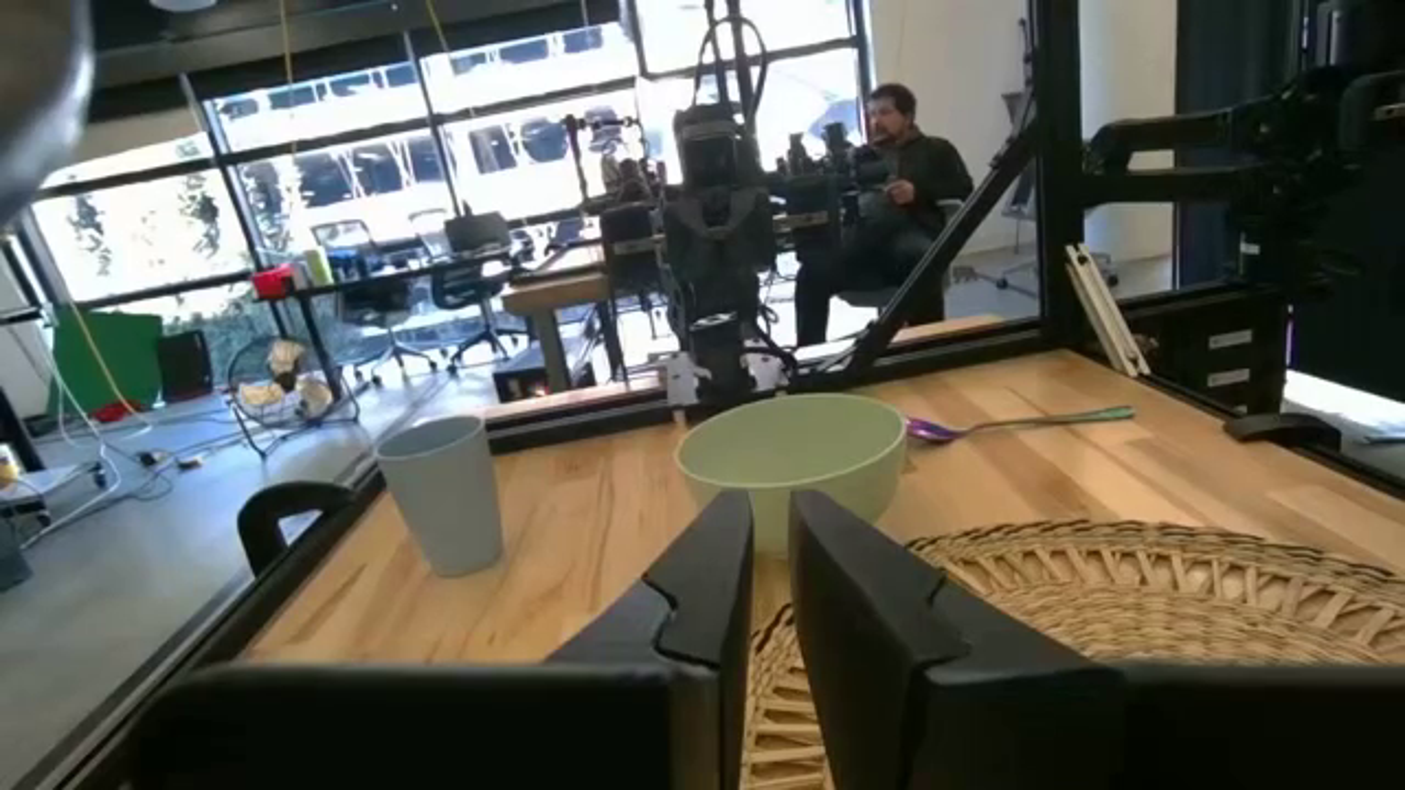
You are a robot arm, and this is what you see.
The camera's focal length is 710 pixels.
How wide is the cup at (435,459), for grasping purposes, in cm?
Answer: ~6.7 centimetres
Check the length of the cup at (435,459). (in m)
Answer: ~0.122 metres
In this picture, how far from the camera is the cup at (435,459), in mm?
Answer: ~494 millimetres
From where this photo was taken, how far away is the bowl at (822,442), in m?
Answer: ~0.533 metres
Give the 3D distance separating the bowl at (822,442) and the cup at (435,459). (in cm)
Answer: ~27.8 centimetres
